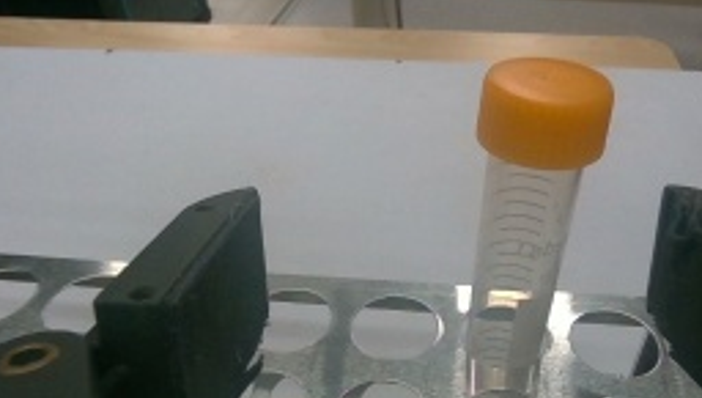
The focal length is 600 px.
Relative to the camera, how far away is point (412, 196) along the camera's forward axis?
0.285 meters

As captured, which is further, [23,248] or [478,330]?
[23,248]

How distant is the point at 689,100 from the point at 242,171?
263 millimetres

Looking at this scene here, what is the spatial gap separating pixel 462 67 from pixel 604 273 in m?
0.200

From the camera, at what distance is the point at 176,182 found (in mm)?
308

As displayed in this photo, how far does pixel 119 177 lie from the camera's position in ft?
1.035

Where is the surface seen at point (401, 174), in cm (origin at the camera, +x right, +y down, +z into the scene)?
(2.6, -1.2, 30.1)

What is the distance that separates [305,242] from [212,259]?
182 millimetres

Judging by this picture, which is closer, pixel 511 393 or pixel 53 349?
pixel 53 349

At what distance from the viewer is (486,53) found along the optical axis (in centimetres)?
45.1

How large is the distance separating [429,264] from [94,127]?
0.218m

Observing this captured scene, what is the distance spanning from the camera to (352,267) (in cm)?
24.9

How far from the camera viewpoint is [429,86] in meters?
0.375

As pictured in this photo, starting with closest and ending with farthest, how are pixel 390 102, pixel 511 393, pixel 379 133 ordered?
pixel 511 393 → pixel 379 133 → pixel 390 102

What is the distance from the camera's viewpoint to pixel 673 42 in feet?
6.547

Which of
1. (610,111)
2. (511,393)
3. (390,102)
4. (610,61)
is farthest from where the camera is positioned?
(610,61)

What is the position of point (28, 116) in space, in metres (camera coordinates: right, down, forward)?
(-0.186, -0.047, 0.372)

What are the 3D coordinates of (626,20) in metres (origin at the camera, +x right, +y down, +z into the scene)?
(1.035, -0.671, 2.175)

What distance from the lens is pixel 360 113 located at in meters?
0.352

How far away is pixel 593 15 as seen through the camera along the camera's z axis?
2217 mm

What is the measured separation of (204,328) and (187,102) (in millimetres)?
313

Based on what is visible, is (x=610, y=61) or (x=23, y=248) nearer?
(x=23, y=248)

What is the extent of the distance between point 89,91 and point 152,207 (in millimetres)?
140
